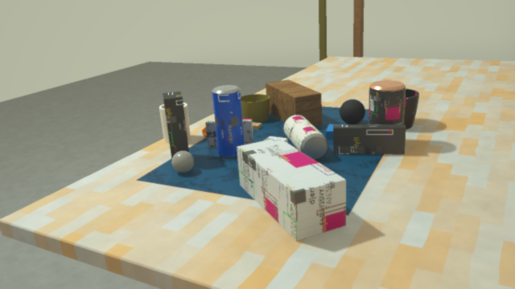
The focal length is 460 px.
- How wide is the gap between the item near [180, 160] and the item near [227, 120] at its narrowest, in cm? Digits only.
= 6.7
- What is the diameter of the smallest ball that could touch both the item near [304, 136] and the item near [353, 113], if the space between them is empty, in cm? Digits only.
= 10.3
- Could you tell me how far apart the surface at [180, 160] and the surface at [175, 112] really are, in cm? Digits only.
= 9.2
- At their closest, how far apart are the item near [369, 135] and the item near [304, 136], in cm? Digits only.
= 1.6
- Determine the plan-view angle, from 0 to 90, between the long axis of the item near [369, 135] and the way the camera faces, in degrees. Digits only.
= 79
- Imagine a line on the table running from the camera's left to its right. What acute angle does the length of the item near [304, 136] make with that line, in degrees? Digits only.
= 79
